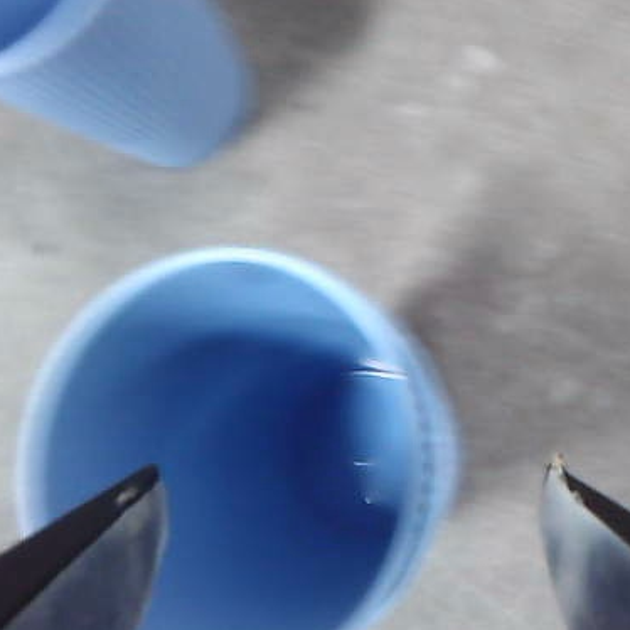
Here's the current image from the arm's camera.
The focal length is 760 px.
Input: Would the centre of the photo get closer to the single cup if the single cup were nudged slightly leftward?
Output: no
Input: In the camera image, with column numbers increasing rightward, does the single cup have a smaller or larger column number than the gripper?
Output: smaller
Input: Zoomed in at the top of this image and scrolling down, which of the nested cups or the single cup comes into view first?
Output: the single cup
